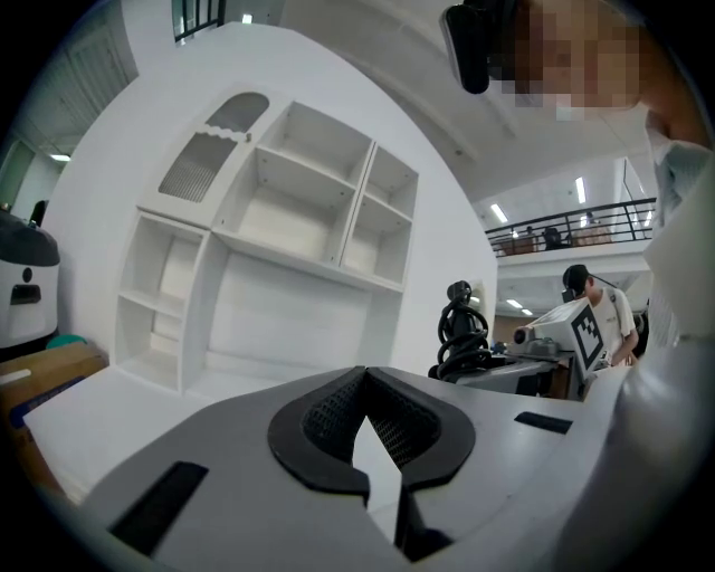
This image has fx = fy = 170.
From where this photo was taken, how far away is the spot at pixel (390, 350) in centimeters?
66.2 cm

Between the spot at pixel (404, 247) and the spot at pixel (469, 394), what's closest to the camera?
The spot at pixel (469, 394)

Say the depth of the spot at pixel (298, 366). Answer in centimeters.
68.0 cm

